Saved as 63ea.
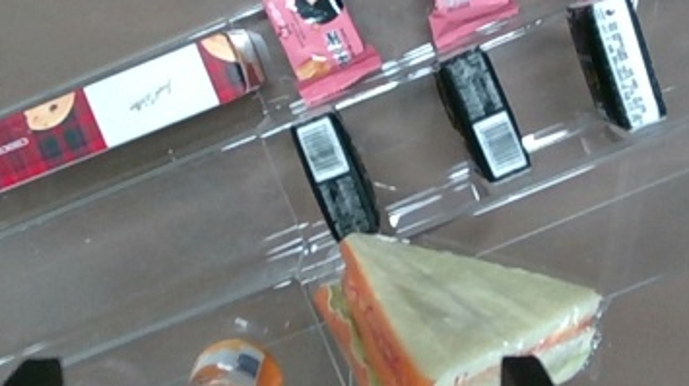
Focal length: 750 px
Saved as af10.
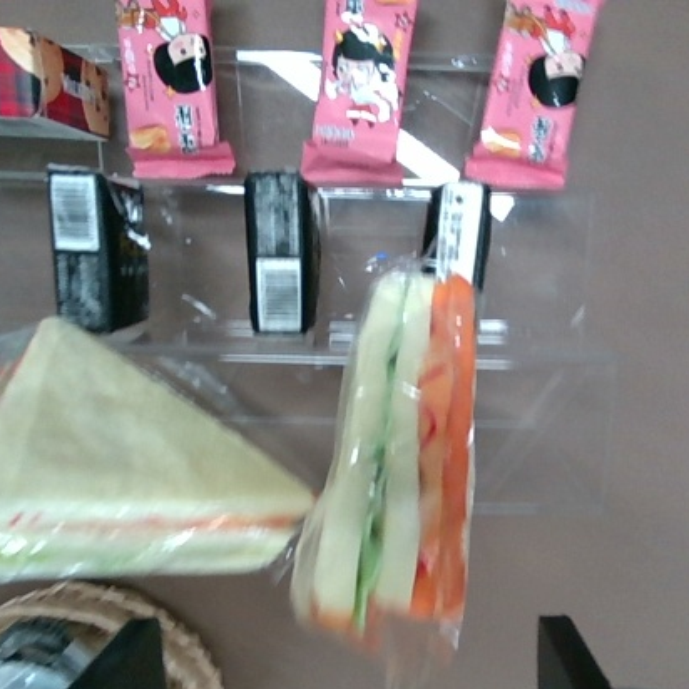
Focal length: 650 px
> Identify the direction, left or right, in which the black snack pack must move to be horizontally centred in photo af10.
right
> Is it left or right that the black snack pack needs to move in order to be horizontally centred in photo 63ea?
left
